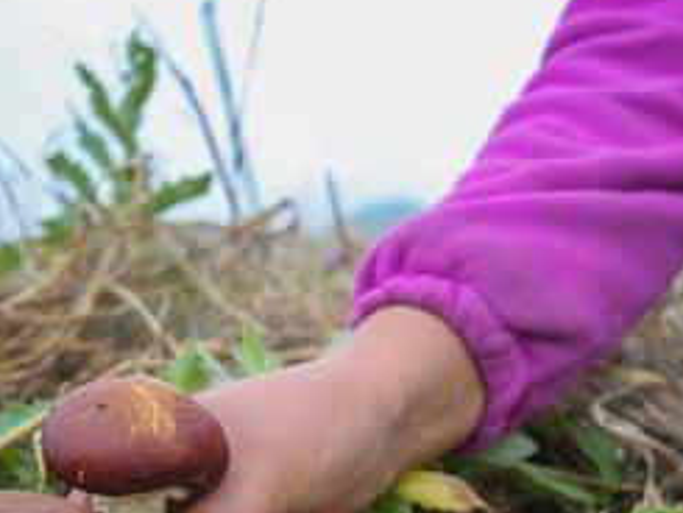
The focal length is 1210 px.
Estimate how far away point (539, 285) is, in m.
0.491
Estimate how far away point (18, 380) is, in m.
0.568
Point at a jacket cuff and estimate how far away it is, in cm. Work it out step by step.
Position in the image: (475, 338)
Edges: (402, 274), (519, 416)
Apparent span = sqrt((519 - 402)**2 + (416 - 274)**2) = 184 px
Physical span ~ 7.5 cm
Depth = focal length * physical span / apparent span = 1210 * 7.5 / 184 = 49.3 cm
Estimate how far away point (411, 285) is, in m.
0.497
